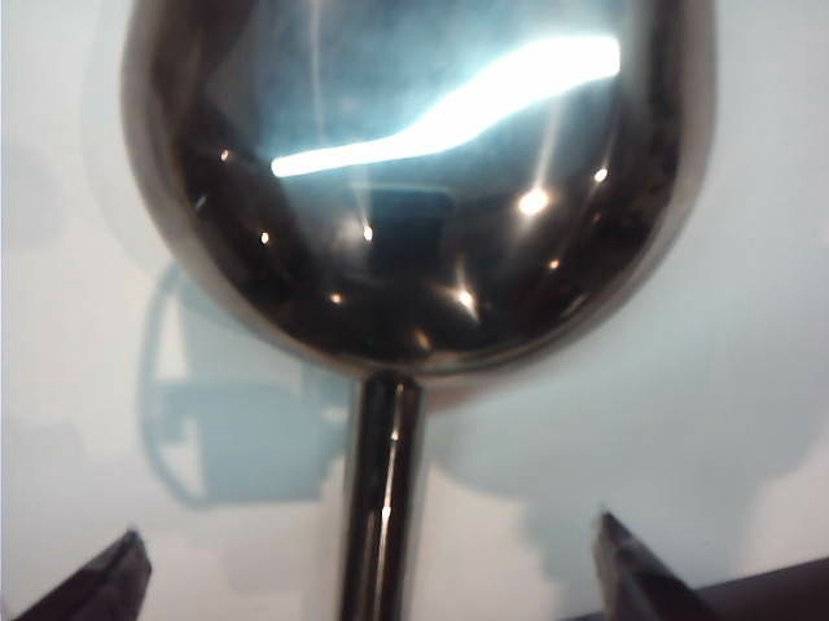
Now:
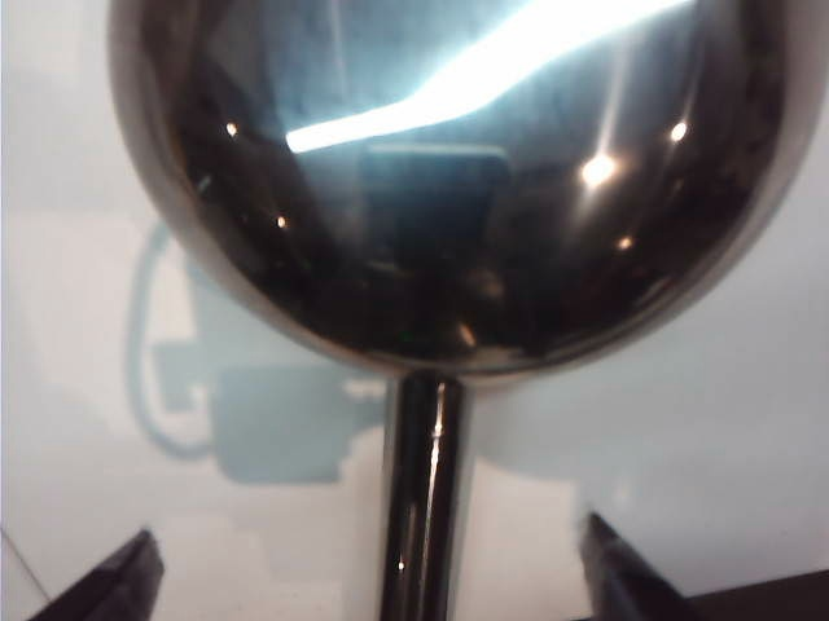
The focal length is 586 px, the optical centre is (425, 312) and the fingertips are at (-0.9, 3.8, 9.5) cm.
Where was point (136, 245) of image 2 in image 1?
[147, 289]
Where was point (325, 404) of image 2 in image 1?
[304, 428]
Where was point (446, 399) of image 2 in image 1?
[403, 400]
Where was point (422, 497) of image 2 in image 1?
[380, 501]
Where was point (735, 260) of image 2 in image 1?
[639, 282]
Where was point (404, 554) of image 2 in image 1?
[363, 558]
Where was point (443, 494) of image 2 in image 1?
[398, 497]
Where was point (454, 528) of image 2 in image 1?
[408, 532]
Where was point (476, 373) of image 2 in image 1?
[430, 373]
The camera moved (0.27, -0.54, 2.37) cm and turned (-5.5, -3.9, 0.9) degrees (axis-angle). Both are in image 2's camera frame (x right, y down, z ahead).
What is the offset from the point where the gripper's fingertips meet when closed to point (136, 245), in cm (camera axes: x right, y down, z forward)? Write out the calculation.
In image 1: (147, 289)
Lens distortion: small
Corrected for the turn = (147, 289) rotated by (5.5, 3.9, -0.9) degrees = (192, 238)
Parallax in x = 192 - 136 = 56 px
Pixels from centre = 192 - 425 = -233 px
Depth = (focal length * move right - pixels from centre * move ahead) / parallax = (586 * 0.27 - (-233) * 2.37) / 56 = (158.22 - (-552.21)) / 56 = 710.43 / 56 = 12.7 cm
Right of the camera = (x - centre x) * depth / focal length = (136 - 425) * 12.7 / 586 = -6.3 cm
Down from the camera = (y - centre y) * depth / focal length = (245 - 312) * 12.7 / 586 = -1.5 cm
From the fingertips = (right, down, depth) - fingertips = (-6.3, -1.5, 12.7) - (-0.9, 3.8, 9.5) = (-5.4, -5.3, 3.2) cm
Between the fingers? no
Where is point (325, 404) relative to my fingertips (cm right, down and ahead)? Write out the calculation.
In image 1: (304, 428)
Lens distortion: small
Corrected for the turn = (304, 428) rotated by (5.5, 3.9, -0.9) degrees = (348, 371)
Parallax in y = 371 - 404 = -33 px
Pixels from centre = 371 - 312 = 59 px
Depth = (focal length * move down - pixels from centre * move ahead) / parallax = (586 * (-0.54) - 59 * 2.37) / (-33) = (-316.44 - 139.83) / (-33) = -456.27 / (-33) = 13.8 cm
Right of the camera = (x - centre x) * depth / focal length = (325 - 425) * 13.8 / 586 = -2.4 cm
Down from the camera = (y - centre y) * depth / focal length = (404 - 312) * 13.8 / 586 = 2.2 cm
From the fingertips = (right, down, depth) - fingertips = (-2.4, 2.2, 13.8) - (-0.9, 3.8, 9.5) = (-1.5, -1.6, 4.3) cm
Between the fingers? no
